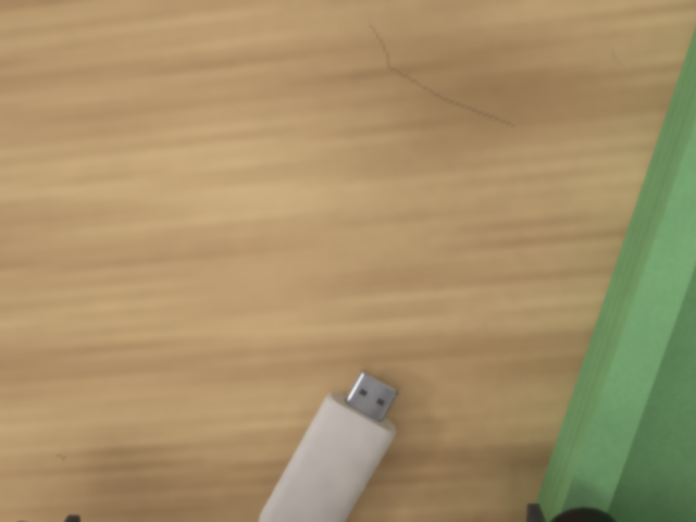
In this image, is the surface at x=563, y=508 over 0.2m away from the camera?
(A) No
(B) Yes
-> A
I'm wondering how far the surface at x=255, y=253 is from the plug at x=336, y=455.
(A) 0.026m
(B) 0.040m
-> B
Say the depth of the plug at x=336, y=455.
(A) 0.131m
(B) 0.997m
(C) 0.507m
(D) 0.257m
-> A
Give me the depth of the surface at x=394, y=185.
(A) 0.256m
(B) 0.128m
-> B
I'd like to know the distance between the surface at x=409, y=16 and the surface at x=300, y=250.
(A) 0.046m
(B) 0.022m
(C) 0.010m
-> A
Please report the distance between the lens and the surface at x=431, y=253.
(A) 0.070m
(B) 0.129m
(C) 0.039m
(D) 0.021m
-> B
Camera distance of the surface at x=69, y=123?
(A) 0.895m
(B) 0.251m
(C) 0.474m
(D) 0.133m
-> D
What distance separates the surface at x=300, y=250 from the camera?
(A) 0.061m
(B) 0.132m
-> B
